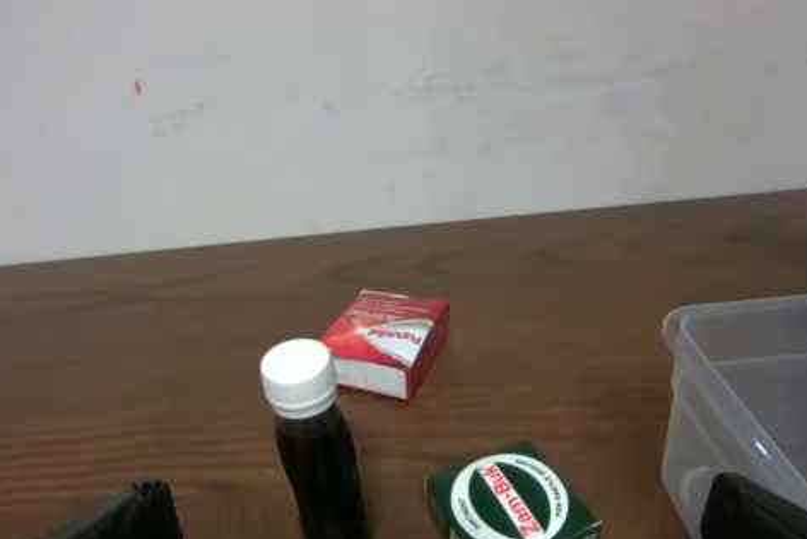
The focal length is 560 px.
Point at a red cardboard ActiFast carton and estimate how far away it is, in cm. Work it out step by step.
Location: (382, 339)
Endpoints: (329, 329), (434, 352)
Span in the image = √((434 − 329)² + (352 − 329)²) = 107 px
Real span ≈ 7.4 cm
Distance from the camera = focal length × real span ÷ span in the image = 560 × 7.4 ÷ 107 = 38.7 cm
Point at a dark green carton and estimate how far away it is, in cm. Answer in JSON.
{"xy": [518, 527], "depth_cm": 25.0}
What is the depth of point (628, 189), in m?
0.61
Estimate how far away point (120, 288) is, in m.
0.54
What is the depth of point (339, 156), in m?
0.57
